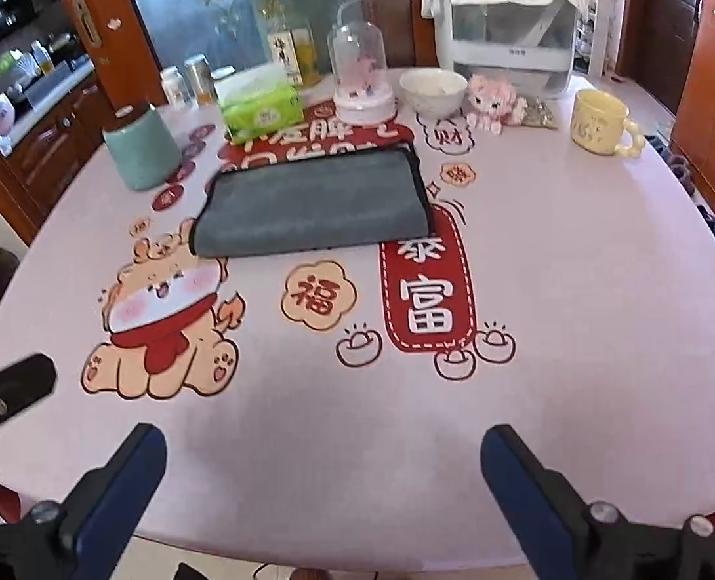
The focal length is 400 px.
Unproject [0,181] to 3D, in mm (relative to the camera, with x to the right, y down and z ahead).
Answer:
(-1250, -416, 962)

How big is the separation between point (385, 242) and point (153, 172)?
410mm

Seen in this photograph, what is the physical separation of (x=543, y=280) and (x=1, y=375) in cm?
46.2

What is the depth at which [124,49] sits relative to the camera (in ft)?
2.387

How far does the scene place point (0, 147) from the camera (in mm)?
960

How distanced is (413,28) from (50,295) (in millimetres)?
870

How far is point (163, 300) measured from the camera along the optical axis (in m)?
0.449

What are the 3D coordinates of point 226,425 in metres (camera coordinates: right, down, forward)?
(-0.122, 0.128, 0.348)

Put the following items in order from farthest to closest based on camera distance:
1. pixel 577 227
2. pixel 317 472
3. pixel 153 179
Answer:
pixel 153 179 > pixel 577 227 > pixel 317 472

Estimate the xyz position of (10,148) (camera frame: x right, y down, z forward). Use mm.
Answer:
(-1266, -561, 999)

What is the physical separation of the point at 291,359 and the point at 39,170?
161.8 cm

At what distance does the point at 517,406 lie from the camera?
13.15 inches

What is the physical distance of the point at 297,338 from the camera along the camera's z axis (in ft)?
1.313

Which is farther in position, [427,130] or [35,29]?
[35,29]

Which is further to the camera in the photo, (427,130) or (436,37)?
(436,37)

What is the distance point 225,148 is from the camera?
648 millimetres

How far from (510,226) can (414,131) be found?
0.252 metres

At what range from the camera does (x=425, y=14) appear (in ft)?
2.248

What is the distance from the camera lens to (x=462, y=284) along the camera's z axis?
0.421 metres

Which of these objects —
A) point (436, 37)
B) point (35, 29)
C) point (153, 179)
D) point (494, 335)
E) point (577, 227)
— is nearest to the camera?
point (494, 335)

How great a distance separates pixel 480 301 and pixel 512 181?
0.720ft

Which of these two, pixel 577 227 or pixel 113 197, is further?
pixel 113 197

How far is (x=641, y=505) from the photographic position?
256mm
